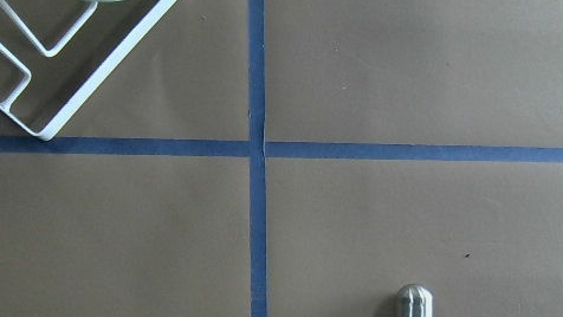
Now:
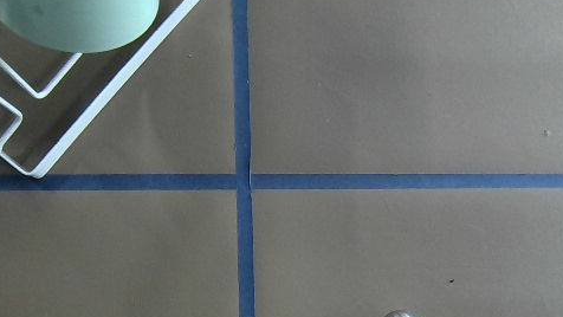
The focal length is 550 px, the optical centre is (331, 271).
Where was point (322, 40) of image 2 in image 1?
[340, 5]
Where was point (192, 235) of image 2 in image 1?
[203, 203]
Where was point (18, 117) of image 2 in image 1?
[27, 76]
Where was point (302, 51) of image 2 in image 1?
[319, 15]
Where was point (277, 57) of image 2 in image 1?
[293, 21]
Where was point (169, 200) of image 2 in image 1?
[181, 166]
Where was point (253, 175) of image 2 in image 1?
[267, 143]
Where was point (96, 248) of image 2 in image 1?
[105, 214]
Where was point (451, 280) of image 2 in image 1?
[467, 255]
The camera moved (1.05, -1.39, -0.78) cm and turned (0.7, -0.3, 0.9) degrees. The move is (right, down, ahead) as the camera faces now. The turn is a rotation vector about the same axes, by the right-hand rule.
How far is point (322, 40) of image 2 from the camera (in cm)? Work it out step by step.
Same point in image 1: (340, 5)
Lens distortion: small
Without the rotation = (340, 5) rotated by (-0.7, 0.3, -0.9) degrees = (339, 13)
Shift in y = 13 - 40 = -27 px
Pixels from centre = 13 - 271 = -258 px
Depth = (focal length * move down - pixels from centre * move ahead) / shift = (550 * (-1.39) - (-258) * (-0.78)) / (-27) = (-764.5 - 201.24) / (-27) = -965.74 / (-27) = 35.8 cm
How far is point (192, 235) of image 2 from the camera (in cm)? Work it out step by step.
Same point in image 1: (203, 203)
Lens distortion: small
Without the rotation = (203, 203) rotated by (-0.7, 0.3, -0.9) degrees = (205, 212)
Shift in y = 212 - 235 = -23 px
Pixels from centre = 212 - 271 = -59 px
Depth = (focal length * move down - pixels from centre * move ahead) / shift = (550 * (-1.39) - (-59) * (-0.78)) / (-23) = (-764.5 - 46.02) / (-23) = -810.52 / (-23) = 35.2 cm
